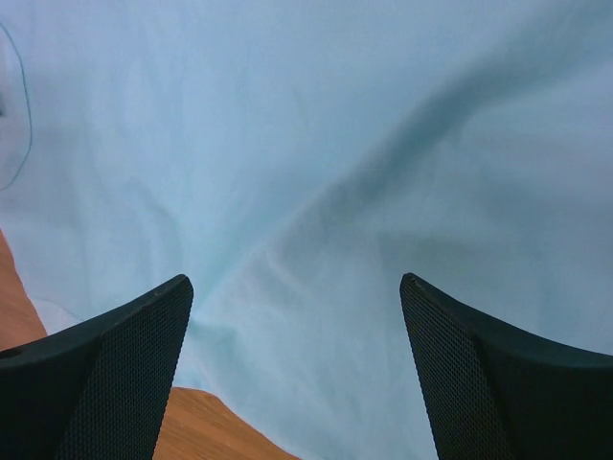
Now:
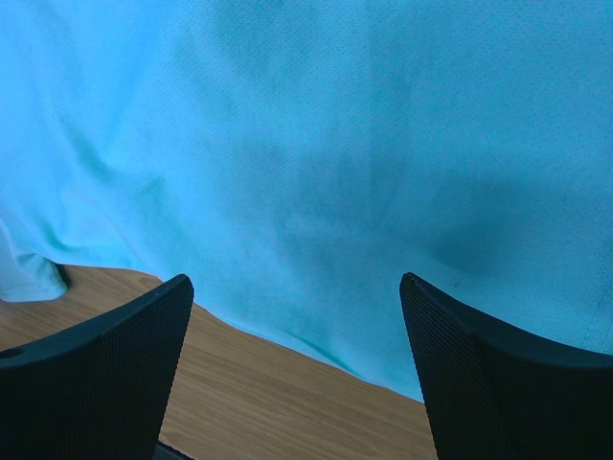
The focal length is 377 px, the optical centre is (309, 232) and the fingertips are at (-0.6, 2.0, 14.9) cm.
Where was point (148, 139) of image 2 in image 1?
[227, 308]
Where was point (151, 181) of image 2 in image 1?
[226, 334]
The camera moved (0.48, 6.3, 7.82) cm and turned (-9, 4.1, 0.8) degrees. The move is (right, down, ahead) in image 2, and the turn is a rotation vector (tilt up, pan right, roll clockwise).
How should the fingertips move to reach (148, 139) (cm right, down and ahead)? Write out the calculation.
Match in image 1: (227, 308)
Lens distortion: small
Corrected for the turn = (227, 308) rotated by (9, -4.1, -0.8) degrees = (201, 250)
Disparity in y = 250 − 139 = 111 px
Pixels from centre = 250 − 232 = 18 px
Depth = (focal length × move down − pixels from centre × move ahead) / disparity = (377 × 6.3 − 18 × 7.82) / 111 = (2375.1 − 140.76) / 111 = 2234.34 / 111 = 20.1 cm
Right of the camera = (x − centre x) × depth / focal length = (148 − 309) × 20.1 / 377 = -8.6 cm
Down from the camera = (y − centre y) × depth / focal length = (139 − 232) × 20.1 / 377 = -5.0 cm
Offset = (right, down, depth) − fingertips = (-8.6, -5.0, 20.1) − (-0.6, 2.0, 14.9) = (-8.0, -7.0, 5.2) cm
Between the fingers? no
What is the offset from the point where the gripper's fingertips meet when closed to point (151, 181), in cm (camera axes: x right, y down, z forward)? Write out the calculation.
Match in image 1: (226, 334)
Lens distortion: small
Corrected for the turn = (226, 334) rotated by (9, -4.1, -0.8) degrees = (201, 275)
Disparity in y = 275 − 181 = 94 px
Pixels from centre = 275 − 232 = 43 px
Depth = (focal length × move down − pixels from centre × move ahead) / disparity = (377 × 6.3 − 43 × 7.82) / 94 = (2375.1 − 336.26) / 94 = 2038.84 / 94 = 21.7 cm
Right of the camera = (x − centre x) × depth / focal length = (151 − 309) × 21.7 / 377 = -9.1 cm
Down from the camera = (y − centre y) × depth / focal length = (181 − 232) × 21.7 / 377 = -2.9 cm
Offset = (right, down, depth) − fingertips = (-9.1, -2.9, 21.7) − (-0.6, 2.0, 14.9) = (-8.5, -4.9, 6.8) cm
Between the fingers? no
